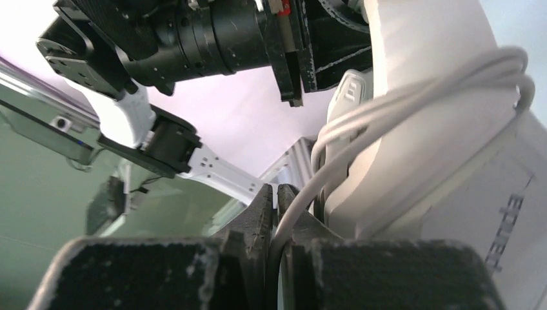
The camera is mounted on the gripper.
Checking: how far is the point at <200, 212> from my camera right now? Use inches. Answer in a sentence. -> The estimated depth of the point at <200, 212> from the camera is 53.4 in.
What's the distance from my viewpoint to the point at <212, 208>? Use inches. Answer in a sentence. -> From where the picture was taken, the point at <212, 208> is about 50.9 in away.
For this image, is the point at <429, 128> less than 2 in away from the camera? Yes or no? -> no
